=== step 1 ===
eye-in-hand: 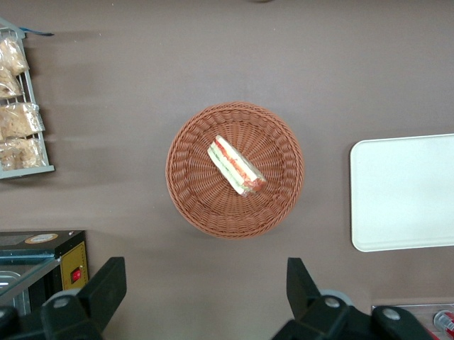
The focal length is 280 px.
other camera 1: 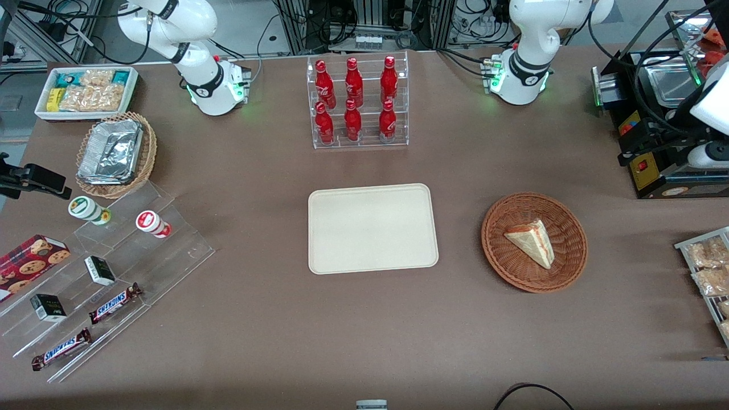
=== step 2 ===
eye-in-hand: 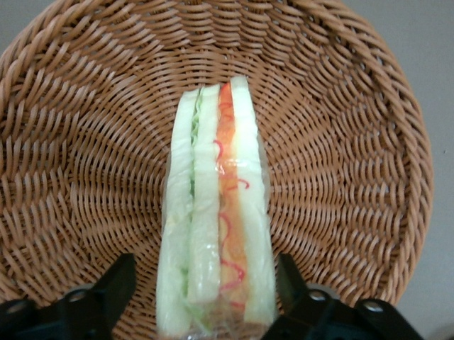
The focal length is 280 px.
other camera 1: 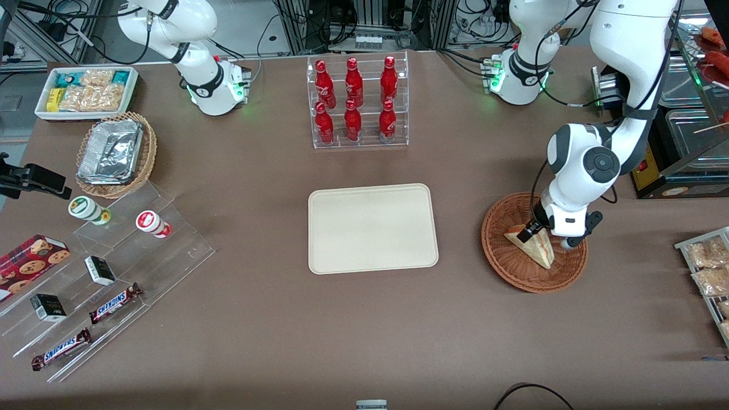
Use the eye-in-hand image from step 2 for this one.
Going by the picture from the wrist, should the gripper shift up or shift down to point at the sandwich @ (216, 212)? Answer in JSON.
{"value": "up"}
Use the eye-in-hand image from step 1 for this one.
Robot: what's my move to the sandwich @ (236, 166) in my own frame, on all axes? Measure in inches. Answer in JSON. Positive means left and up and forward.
{"left_in": -1.2, "up_in": 0.1, "forward_in": 15.2}
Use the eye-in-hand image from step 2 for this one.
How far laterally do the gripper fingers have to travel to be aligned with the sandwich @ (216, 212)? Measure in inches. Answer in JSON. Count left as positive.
{"left_in": -0.2}
